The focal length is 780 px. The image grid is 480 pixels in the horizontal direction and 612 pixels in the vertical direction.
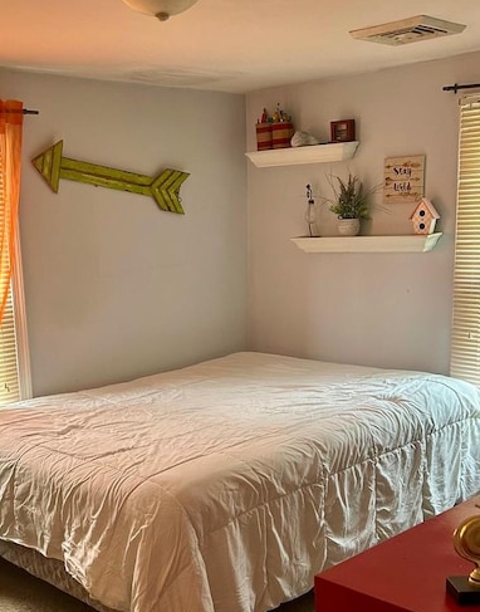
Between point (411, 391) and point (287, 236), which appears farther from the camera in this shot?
point (287, 236)

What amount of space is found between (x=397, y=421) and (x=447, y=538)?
73.9 inches

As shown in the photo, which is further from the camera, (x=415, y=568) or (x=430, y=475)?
(x=430, y=475)

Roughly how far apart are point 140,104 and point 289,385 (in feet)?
5.55

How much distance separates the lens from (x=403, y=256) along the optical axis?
4.22m

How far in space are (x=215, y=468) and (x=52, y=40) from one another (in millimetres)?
1780

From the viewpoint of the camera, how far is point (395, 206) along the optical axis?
4.22 metres

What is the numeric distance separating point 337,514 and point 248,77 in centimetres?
237

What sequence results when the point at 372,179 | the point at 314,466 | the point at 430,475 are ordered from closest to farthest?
the point at 314,466 < the point at 430,475 < the point at 372,179

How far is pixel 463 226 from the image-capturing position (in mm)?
3978

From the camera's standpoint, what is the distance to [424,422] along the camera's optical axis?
3.44 m

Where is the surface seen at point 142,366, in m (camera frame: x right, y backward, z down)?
(-0.55, -4.35, 0.34)

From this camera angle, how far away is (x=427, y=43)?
3.56 m

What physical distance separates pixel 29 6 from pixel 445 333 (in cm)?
254

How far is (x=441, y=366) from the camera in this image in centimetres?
411

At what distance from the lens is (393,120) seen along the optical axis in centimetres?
418

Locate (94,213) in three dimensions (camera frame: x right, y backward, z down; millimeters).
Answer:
(-750, -4069, -476)

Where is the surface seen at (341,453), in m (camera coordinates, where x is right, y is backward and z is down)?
(0.39, -3.01, 0.57)

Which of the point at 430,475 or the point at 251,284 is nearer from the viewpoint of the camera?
the point at 430,475

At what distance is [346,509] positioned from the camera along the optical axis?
3.00 meters

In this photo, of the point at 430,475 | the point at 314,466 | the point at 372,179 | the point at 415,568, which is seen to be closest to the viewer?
the point at 415,568

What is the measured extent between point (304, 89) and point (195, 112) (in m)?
0.62

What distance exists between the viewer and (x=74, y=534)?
2.63 meters
